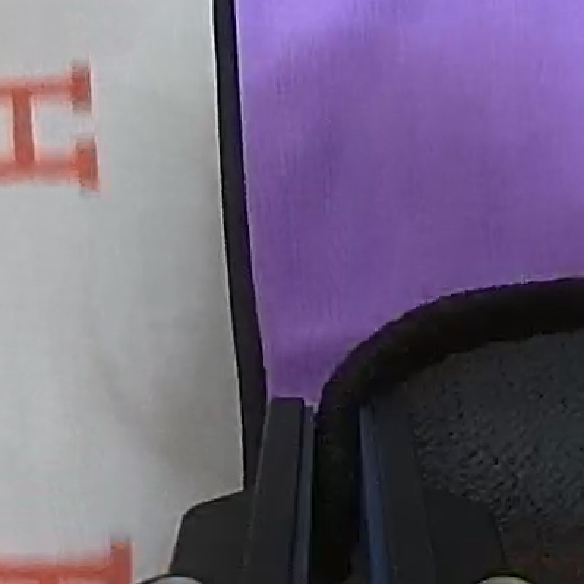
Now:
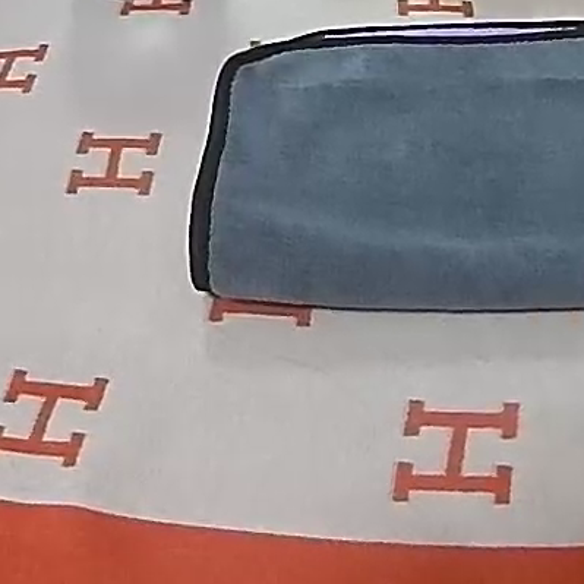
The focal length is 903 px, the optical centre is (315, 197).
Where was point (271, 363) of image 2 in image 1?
hidden
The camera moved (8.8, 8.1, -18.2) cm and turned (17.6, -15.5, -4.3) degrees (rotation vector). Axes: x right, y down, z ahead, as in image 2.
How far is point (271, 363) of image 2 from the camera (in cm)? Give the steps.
In image 1: hidden, so can't triangulate
Depth ≈ 38.3 cm
